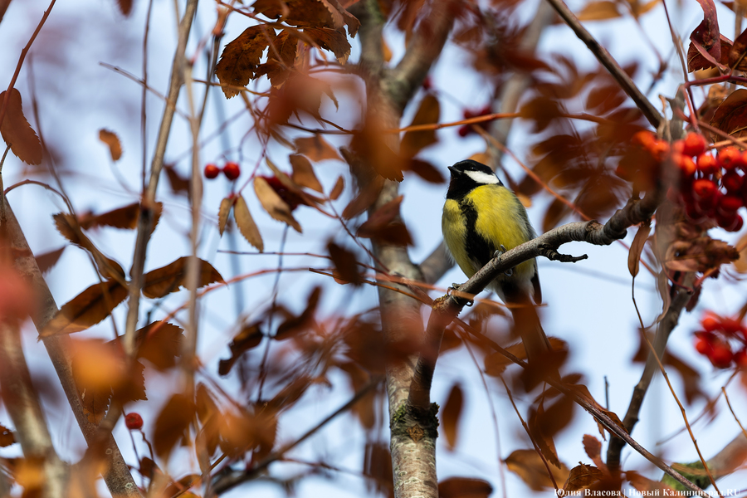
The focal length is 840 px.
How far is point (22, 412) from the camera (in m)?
0.277
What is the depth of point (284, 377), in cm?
29.5
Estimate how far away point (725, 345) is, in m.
0.369
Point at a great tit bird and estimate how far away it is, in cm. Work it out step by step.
Position in the image: (490, 234)
Endpoints: (459, 163), (544, 355)
Size in the image = √((544 - 459)² + (355 - 163)²) = 210 px
Actual size ≈ 12.5 cm
Distance = focal length · actual size / size in the image = 840 · 12.5 / 210 = 50.0 cm
